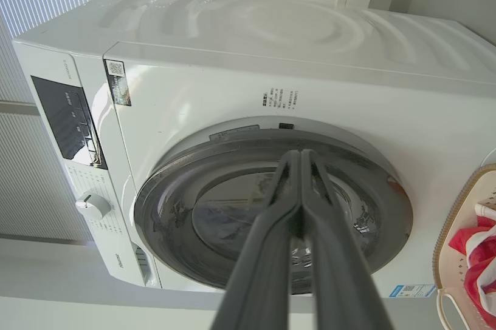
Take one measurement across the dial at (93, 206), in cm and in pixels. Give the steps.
Physical size: about 5.3 cm
Endpoints: (82, 195), (103, 216)
Size in the image = sqrt((103 - 82)^2 + (216 - 195)^2) = 30 px
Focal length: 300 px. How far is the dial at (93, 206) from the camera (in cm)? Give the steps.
Distance = focal length * physical size / size in the image = 300 * 5.3 / 30 = 53.0 cm
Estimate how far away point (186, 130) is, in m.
0.438
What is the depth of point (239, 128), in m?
0.435
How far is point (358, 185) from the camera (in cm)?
46.3
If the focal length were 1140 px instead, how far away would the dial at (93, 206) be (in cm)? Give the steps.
Distance = focal length * physical size / size in the image = 1140 * 5.3 / 30 = 201.4 cm
